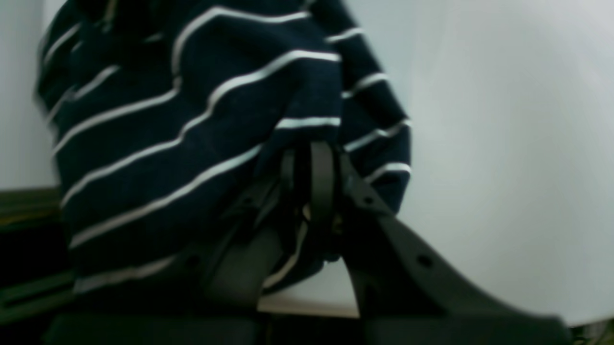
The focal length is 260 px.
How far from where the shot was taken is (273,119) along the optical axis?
13.2cm

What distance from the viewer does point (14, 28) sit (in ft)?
1.05

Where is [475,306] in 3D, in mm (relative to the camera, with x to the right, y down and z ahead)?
(32, 26, 51)

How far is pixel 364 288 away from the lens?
84mm

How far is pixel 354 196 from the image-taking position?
0.09 metres

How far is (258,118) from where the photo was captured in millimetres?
132

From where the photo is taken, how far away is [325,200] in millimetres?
91

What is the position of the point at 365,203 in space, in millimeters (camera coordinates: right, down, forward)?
(17, 9, 84)

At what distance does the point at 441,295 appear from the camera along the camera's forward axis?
5.3 cm

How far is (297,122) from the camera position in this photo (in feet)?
0.40

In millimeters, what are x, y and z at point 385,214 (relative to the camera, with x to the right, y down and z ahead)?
(22, 12, 78)

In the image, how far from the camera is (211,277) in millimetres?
57
